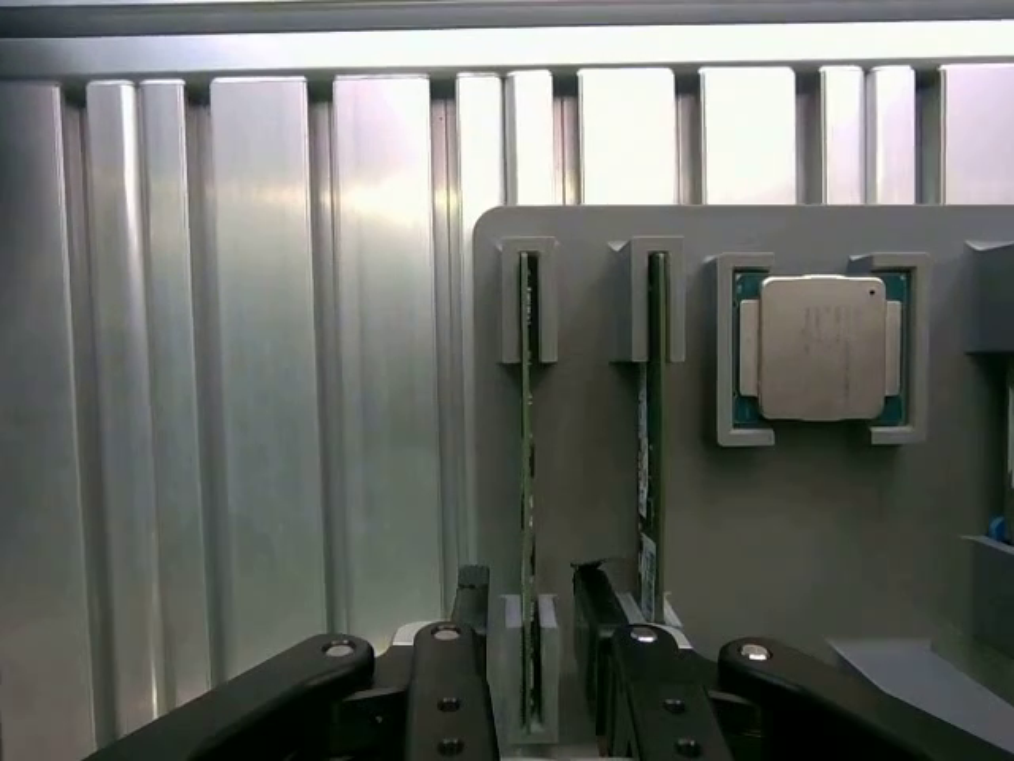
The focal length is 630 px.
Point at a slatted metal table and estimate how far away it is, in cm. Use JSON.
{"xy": [271, 398], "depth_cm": 20.4}
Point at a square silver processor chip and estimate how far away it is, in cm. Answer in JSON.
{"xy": [819, 347], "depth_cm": 18.4}
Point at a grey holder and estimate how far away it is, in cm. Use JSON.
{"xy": [745, 435], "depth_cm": 18.7}
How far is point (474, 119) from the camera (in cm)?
20.2
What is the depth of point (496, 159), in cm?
20.2
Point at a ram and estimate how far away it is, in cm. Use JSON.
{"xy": [528, 478], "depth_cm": 18.3}
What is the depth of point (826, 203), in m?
0.20
